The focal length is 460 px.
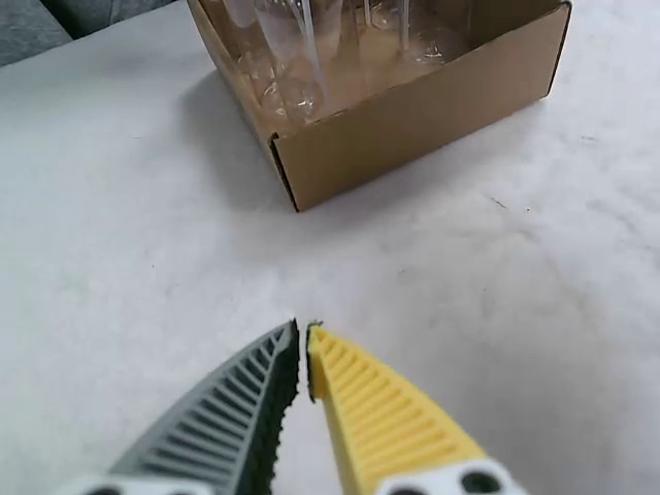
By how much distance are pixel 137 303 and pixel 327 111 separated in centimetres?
15.0

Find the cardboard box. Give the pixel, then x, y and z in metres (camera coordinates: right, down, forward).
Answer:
[413, 123], at (0.040, -0.062, 0.227)

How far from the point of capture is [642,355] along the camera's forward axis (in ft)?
0.579

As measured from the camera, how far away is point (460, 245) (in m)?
0.216

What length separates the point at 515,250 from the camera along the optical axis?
0.211 meters

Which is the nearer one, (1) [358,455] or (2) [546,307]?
(1) [358,455]

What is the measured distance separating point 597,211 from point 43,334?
26.7 centimetres

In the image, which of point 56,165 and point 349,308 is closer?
point 349,308

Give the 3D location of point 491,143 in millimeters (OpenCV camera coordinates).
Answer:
(86, -56, 249)

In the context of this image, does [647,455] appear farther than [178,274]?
No

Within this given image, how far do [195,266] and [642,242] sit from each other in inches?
8.12

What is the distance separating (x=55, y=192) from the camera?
0.282m

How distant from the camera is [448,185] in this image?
0.238m

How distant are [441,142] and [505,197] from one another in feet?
0.152

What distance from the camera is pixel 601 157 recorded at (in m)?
0.232

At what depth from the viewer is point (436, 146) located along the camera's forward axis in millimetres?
250

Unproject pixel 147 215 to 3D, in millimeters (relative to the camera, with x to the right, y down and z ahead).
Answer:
(-101, -19, 259)

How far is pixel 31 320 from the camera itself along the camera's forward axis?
0.230 meters
